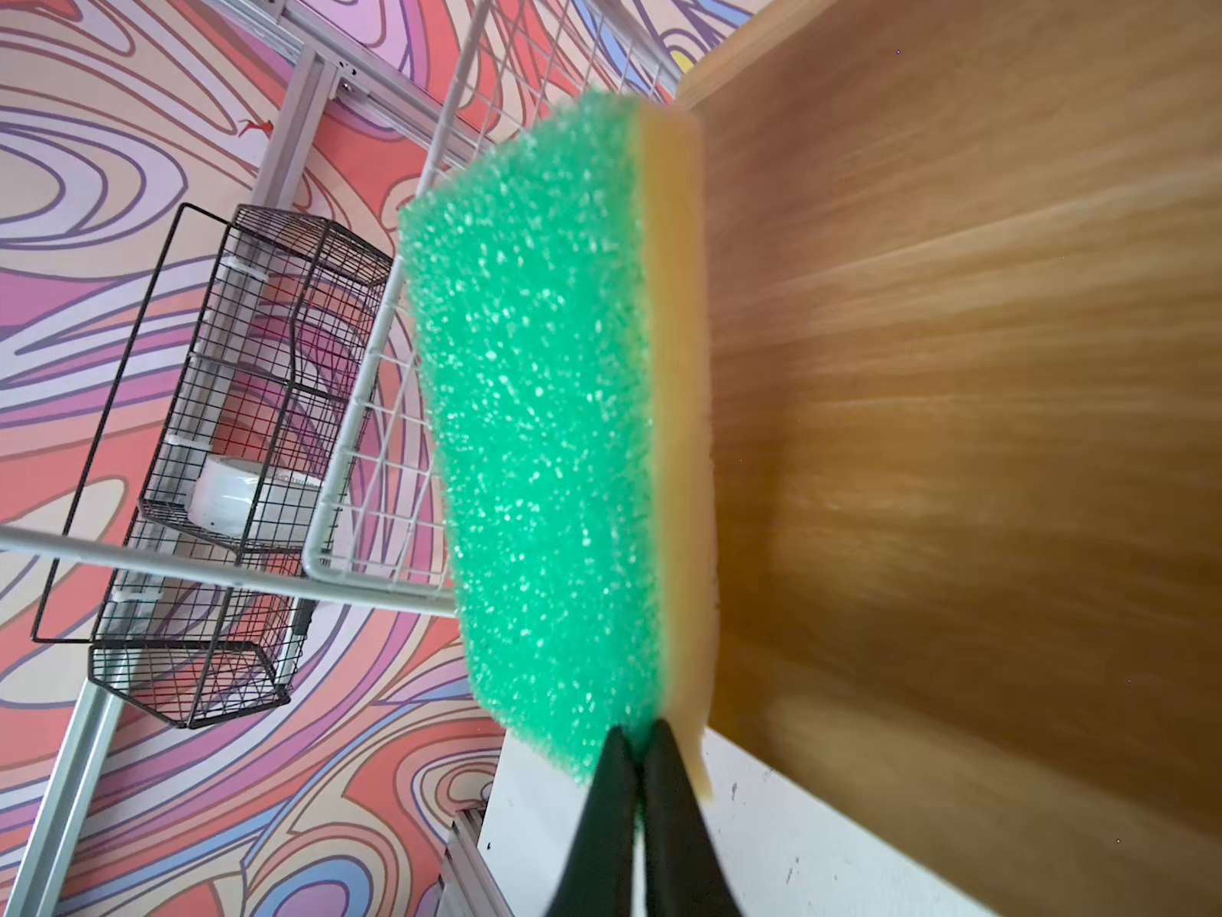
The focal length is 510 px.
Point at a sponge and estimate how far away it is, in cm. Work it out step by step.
Position in the image: (556, 281)
Endpoints: (547, 120), (576, 776)
Size in the image = sqrt((576 - 547)**2 + (776 - 120)**2) = 657 px
True size ~ 10.9 cm
Depth = focal length * true size / size in the image = 510 * 10.9 / 657 = 8.5 cm
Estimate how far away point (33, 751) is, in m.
0.433
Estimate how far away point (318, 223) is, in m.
0.388
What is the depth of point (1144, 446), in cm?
6.6
